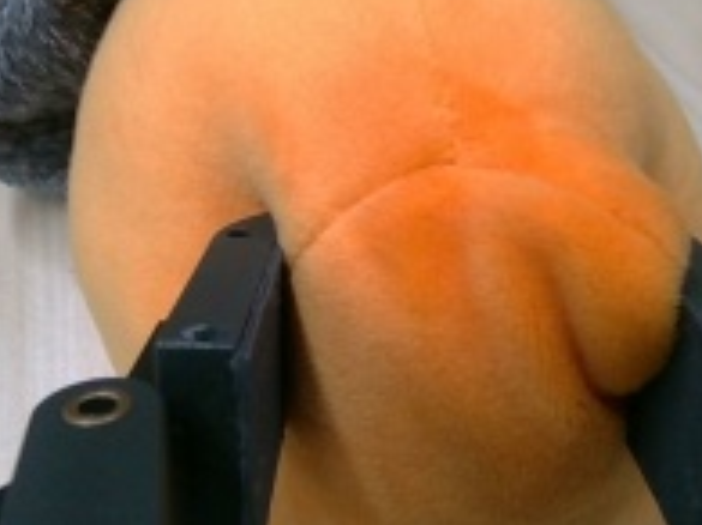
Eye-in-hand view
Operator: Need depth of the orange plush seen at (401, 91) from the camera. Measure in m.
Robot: 0.080 meters
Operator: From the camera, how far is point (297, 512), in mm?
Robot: 93 millimeters
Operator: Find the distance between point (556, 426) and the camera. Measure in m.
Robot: 0.081 meters
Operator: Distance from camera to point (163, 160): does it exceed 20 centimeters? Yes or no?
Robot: no
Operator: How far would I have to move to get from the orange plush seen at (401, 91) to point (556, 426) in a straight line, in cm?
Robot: 3.8 centimeters
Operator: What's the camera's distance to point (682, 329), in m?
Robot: 0.077 meters
